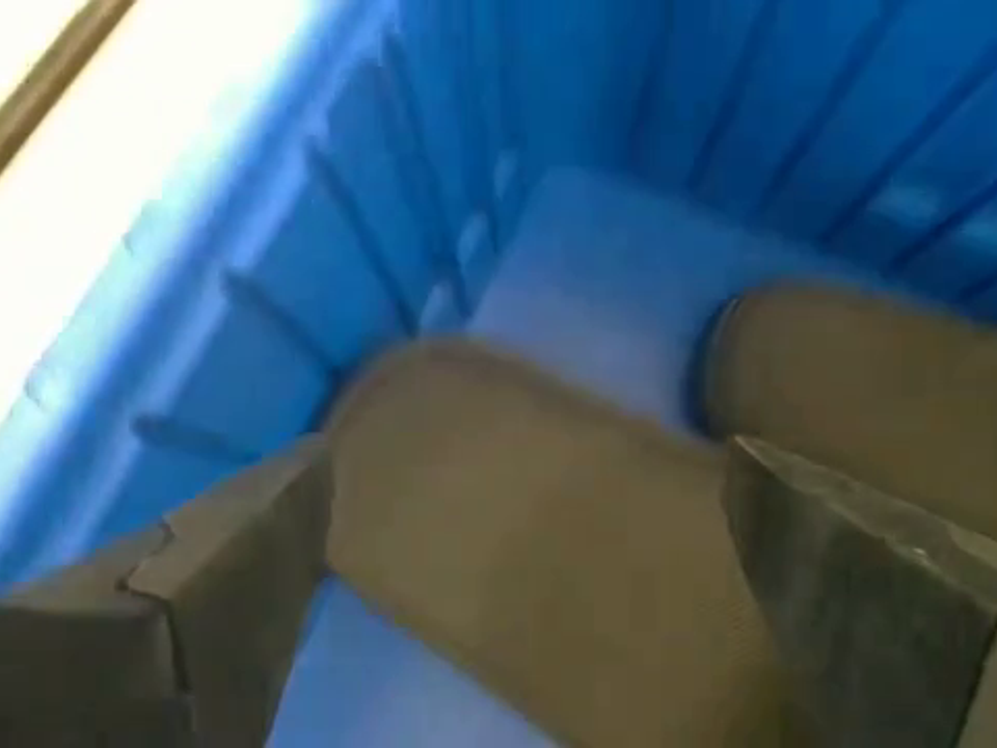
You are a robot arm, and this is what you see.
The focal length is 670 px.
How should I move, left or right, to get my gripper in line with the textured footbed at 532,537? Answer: right
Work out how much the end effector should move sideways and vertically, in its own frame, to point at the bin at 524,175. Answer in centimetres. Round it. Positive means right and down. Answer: [+2, -3]
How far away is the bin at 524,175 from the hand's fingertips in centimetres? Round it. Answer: 23
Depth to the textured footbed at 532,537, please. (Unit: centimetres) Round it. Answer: 25
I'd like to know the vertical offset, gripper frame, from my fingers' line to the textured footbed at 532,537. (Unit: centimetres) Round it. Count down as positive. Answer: +9
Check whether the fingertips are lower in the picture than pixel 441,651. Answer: no
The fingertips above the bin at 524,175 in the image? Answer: no
